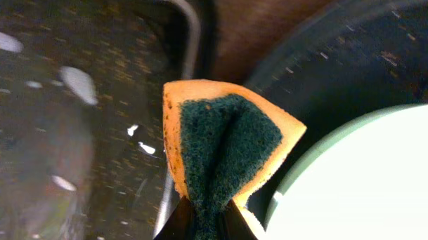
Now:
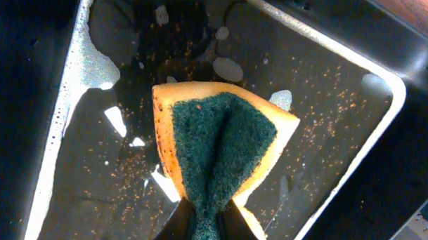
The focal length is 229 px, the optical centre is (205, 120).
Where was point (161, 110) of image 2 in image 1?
moved
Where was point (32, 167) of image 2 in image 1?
out of view
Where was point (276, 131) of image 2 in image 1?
moved
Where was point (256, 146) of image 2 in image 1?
moved
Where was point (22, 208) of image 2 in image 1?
out of view
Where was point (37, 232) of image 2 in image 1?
out of view
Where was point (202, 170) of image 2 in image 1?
moved
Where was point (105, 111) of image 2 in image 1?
out of view
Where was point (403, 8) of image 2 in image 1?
out of view
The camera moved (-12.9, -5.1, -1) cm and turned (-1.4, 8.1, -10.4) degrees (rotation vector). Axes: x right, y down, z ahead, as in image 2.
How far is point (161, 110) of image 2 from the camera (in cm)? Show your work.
In image 1: it moved, so can't triangulate
Depth ≈ 8.2 cm
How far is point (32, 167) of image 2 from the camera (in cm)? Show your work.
In image 1: out of view, so can't triangulate
Depth ≈ 11.1 cm
